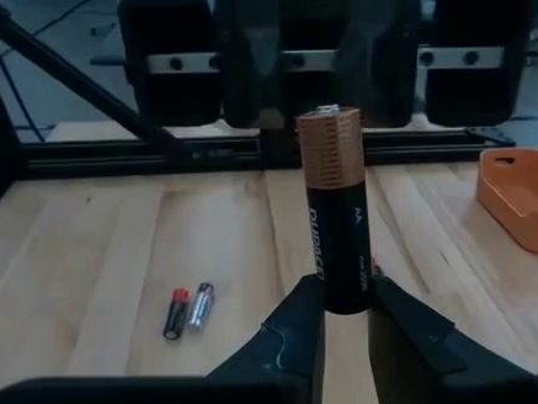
If the gripper moves right in the camera's view, relative to the silver battery at (x=198, y=306) is it heading toward it or away from it?
(A) toward it
(B) away from it
Answer: (B) away from it
If a gripper meant to grasp the leftmost of the silver battery at (x=198, y=306) or the black-and-copper AA battery at (x=330, y=210) in the image slipped onto the other one, which did it end up grasping?
(A) the black-and-copper AA battery
(B) the silver battery
Answer: (A) the black-and-copper AA battery
In top-left-origin pixel coordinates, is the y of the silver battery at (x=198, y=306) minus the y of the black-and-copper AA battery at (x=330, y=210) negative or positive?
(A) negative
(B) positive
Answer: (B) positive
